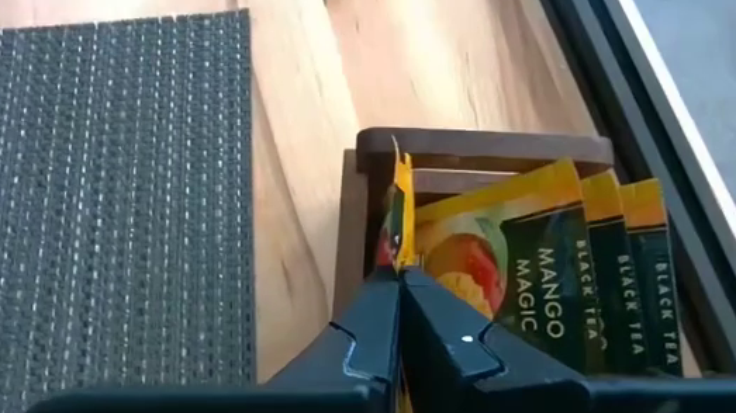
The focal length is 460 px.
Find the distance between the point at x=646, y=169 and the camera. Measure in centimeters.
Somewhere near 17.6 centimeters.
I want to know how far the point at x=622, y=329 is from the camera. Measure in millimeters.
Around 112 millimeters.
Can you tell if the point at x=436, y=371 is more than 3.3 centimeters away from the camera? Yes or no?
yes
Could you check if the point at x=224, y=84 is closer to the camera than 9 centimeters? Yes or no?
no
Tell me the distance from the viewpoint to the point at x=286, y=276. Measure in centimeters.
About 17.5 centimeters.
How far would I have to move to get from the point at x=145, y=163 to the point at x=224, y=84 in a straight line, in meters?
approx 0.047 meters
